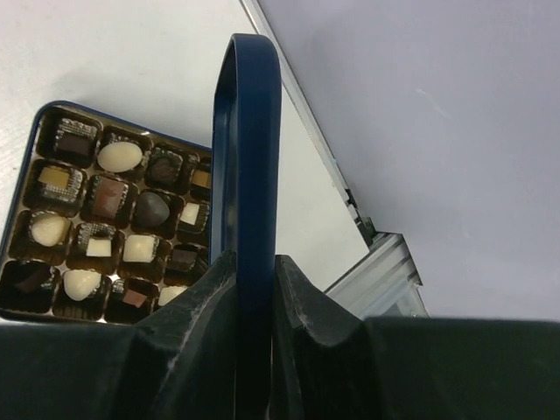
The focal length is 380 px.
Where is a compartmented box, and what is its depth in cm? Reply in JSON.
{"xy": [102, 251], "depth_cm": 34.4}
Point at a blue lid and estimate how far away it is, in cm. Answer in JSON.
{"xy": [249, 82], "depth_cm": 9.5}
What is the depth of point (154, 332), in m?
0.069
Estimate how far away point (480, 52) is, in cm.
28.6
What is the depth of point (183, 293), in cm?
9.7
